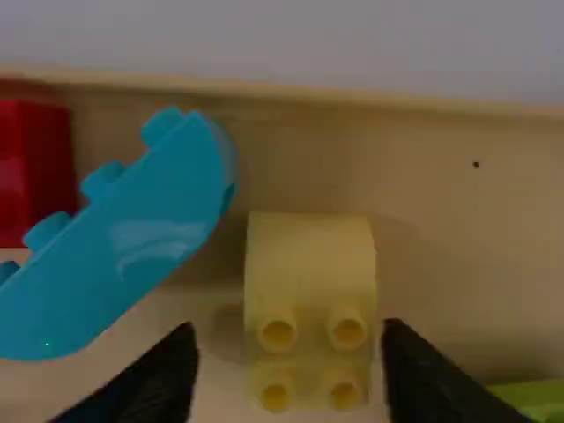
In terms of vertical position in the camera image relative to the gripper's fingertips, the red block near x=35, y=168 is further up.
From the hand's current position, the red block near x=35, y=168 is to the left.
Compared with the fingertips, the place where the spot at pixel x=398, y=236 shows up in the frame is higher.
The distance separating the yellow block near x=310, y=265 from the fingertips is 0.027 meters.
